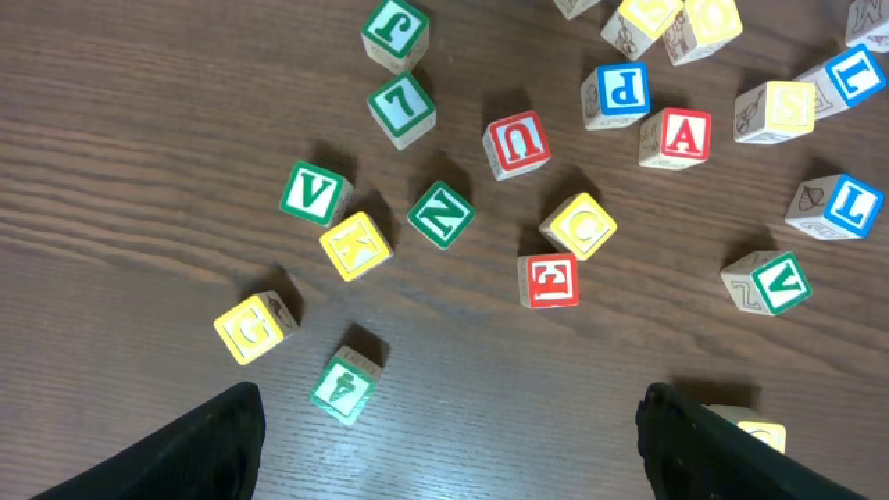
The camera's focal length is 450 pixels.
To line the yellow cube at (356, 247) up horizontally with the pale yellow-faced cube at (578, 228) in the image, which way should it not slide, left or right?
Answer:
Left
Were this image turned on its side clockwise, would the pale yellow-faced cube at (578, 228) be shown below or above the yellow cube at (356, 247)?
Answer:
Below
